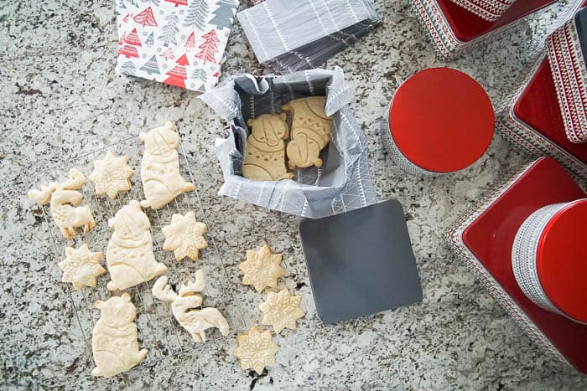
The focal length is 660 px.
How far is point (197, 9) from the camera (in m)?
0.789
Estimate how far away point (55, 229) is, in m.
0.783
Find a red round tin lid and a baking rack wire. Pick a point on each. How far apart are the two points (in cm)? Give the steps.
Red round tin lid: at (441, 120), depth ≈ 70.8 cm
Baking rack wire: at (142, 289), depth ≈ 77.7 cm
Difference in the image plane ≈ 38.6 cm
Depth difference = 77.7 - 70.8 = 6.9 cm
Distance = √(difference in the image plane² + depth difference²) = √(38.6² + 6.9²) = 39.2 cm
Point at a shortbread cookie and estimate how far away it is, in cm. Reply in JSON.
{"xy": [131, 249], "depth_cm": 75.4}
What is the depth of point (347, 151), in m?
0.708
